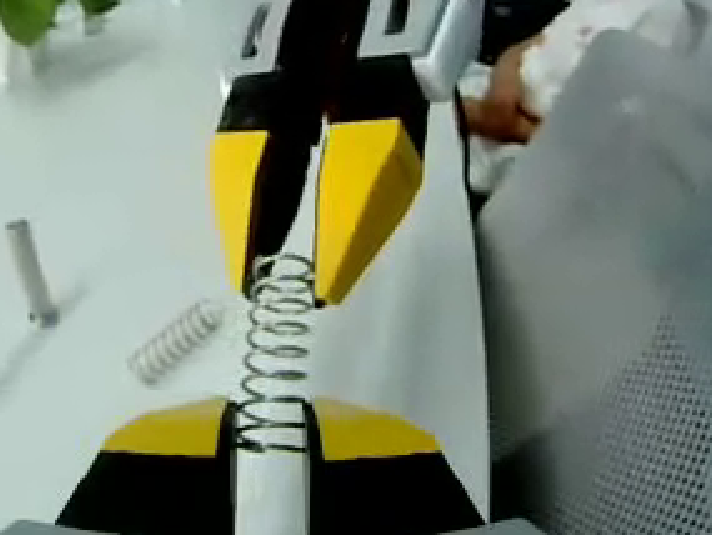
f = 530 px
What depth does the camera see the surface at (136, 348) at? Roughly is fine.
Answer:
Maybe 0.24 meters.
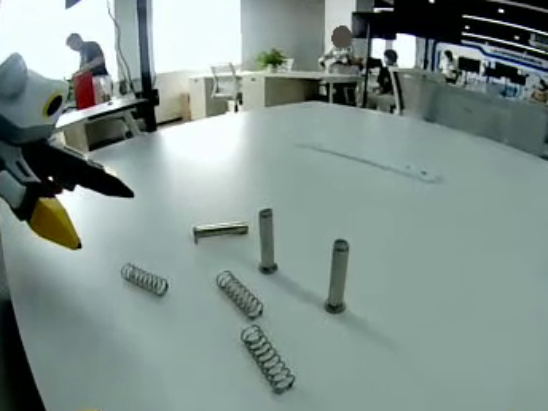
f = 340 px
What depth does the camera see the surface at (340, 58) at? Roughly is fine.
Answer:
Maybe 3.88 meters.
